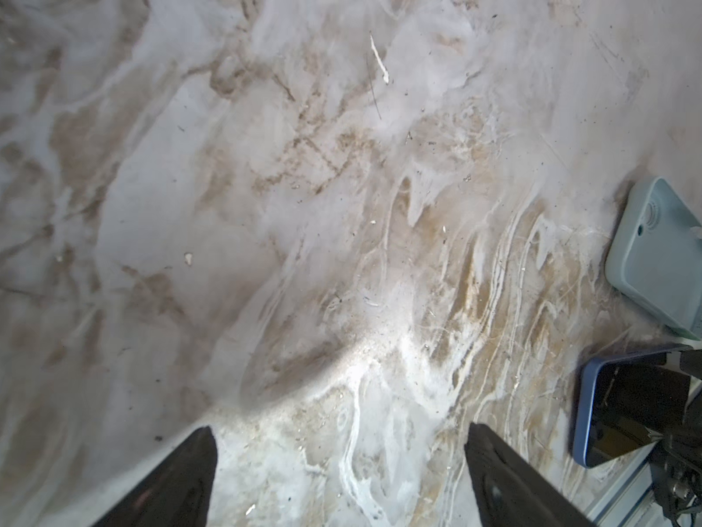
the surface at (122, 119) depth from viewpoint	0.097m
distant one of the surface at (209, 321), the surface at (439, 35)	the surface at (439, 35)
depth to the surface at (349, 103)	0.128m
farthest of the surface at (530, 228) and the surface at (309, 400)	the surface at (530, 228)
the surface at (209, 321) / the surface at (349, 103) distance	0.100m
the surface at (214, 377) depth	0.111m
